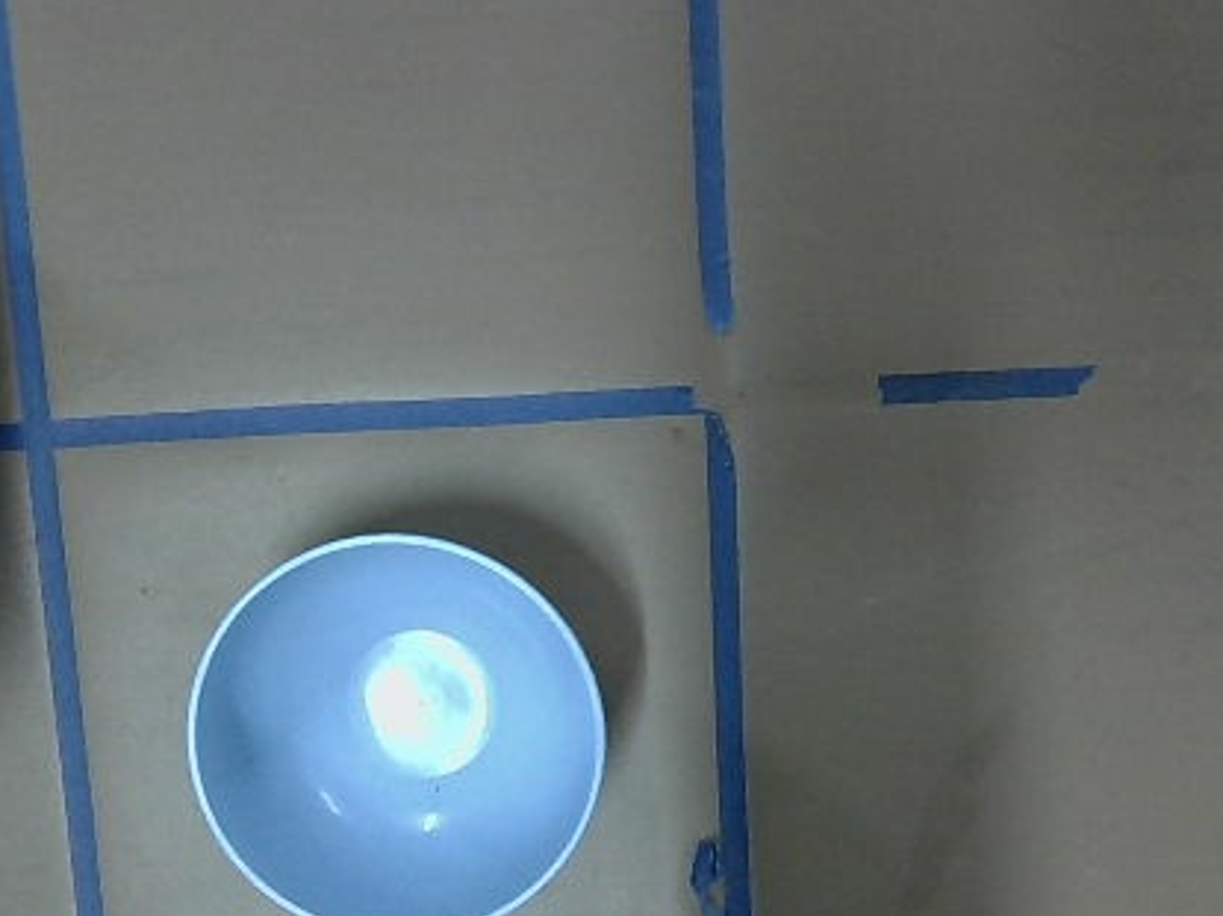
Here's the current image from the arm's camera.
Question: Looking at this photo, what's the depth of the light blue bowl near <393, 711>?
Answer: 49.1 cm.

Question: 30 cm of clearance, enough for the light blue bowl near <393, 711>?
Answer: Yes.

